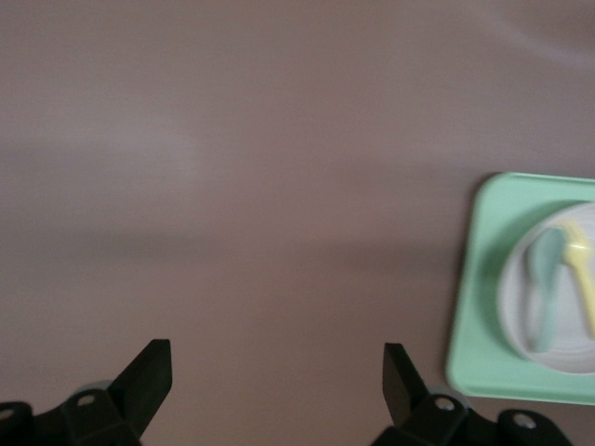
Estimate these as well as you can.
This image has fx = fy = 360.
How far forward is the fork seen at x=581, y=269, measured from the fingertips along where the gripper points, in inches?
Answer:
8.9 inches
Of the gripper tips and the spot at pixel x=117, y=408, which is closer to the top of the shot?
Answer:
the gripper tips
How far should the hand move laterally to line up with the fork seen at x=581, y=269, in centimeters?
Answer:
right 31.6 centimeters
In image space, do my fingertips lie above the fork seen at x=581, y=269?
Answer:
no
